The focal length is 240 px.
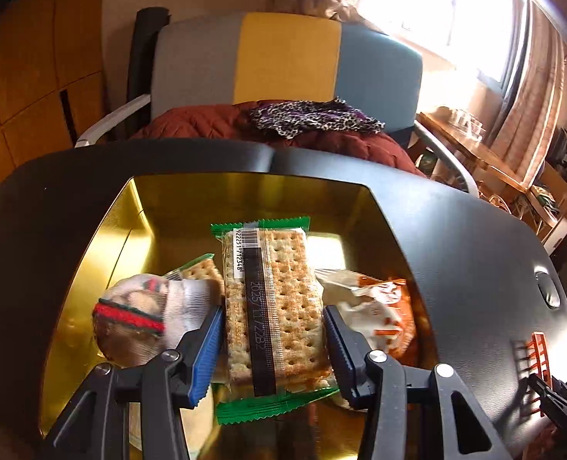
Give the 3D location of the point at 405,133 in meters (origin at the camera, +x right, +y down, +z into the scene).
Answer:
(0.521, -0.416, 0.857)

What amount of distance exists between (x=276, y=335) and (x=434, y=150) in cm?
89.8

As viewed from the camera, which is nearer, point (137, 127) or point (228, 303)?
point (228, 303)

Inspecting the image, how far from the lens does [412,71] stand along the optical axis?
0.71 metres

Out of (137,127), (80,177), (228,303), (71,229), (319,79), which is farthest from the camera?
(137,127)

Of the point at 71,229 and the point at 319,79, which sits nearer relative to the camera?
the point at 71,229

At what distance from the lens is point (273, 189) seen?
9.96 inches

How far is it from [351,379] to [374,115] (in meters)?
0.98

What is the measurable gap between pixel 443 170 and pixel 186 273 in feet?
4.66

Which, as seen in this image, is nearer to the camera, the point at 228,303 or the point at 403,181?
the point at 228,303

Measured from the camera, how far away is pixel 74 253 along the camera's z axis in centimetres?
20.7

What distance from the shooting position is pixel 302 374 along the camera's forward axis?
88mm

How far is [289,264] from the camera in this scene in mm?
122

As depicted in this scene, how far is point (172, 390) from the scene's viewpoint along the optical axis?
5.7 centimetres

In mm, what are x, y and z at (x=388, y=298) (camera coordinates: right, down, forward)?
(70, 44, 143)

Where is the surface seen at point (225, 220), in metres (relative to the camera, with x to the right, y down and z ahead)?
(-0.064, -0.011, 0.258)

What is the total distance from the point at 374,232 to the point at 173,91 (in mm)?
963

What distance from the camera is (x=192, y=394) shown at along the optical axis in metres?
0.06

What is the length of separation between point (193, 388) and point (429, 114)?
1.49m

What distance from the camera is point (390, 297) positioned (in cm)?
14.4

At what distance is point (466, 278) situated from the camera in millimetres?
257

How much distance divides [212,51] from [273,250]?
0.95m

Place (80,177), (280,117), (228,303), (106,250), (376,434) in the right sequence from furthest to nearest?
(280,117)
(80,177)
(106,250)
(228,303)
(376,434)
